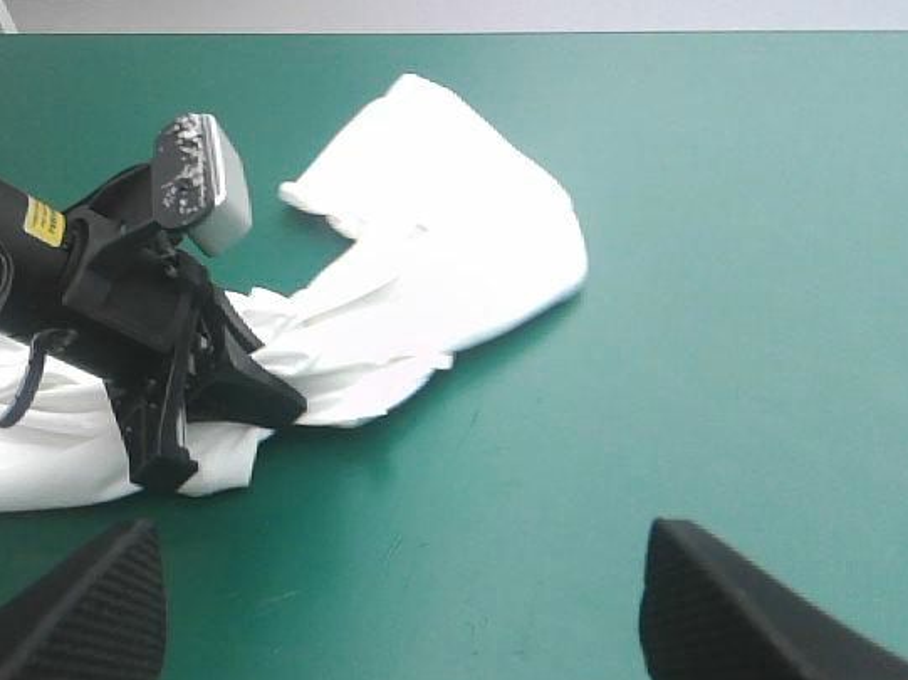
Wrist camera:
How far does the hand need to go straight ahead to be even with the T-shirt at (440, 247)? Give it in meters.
Roughly 0.406 metres

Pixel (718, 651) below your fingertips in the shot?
Yes

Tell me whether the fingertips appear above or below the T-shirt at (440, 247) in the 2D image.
Below

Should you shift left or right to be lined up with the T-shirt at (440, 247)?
Right

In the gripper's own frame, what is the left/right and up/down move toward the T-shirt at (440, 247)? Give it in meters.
Right: 0.030 metres, then down: 0.044 metres

